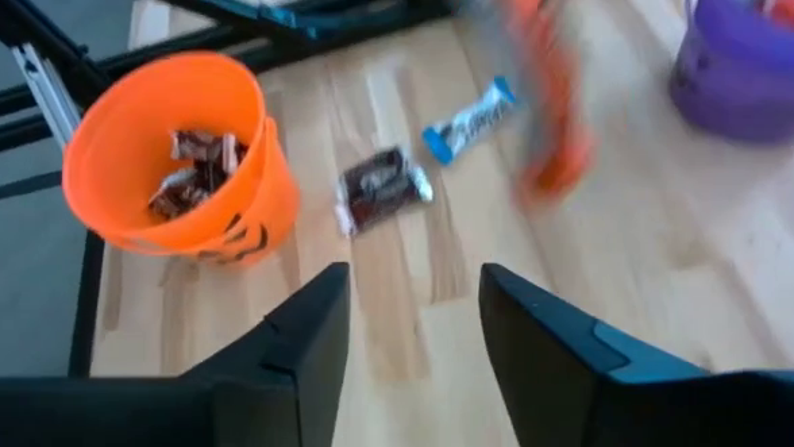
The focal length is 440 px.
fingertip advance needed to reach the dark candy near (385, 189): 10 inches
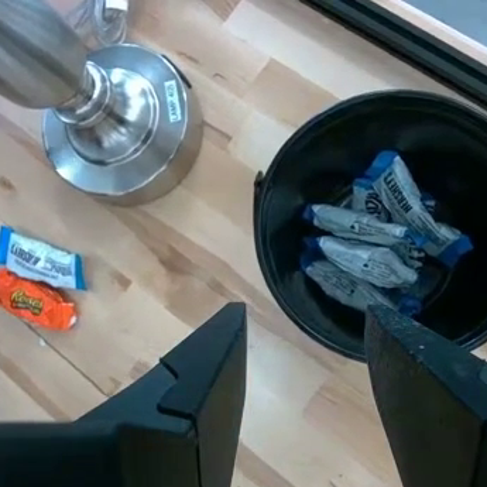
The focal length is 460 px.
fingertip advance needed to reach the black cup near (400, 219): 8 inches
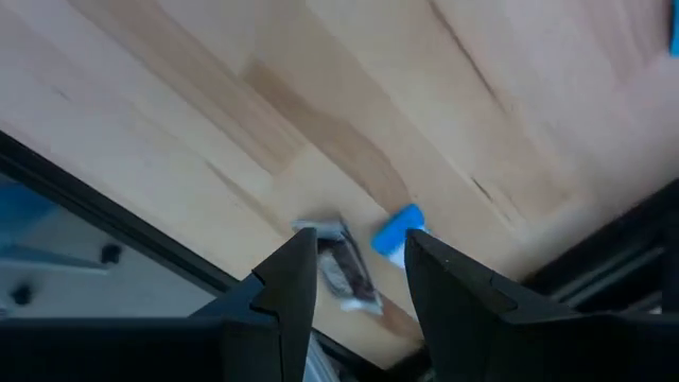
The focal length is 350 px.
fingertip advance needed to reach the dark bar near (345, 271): 3 inches
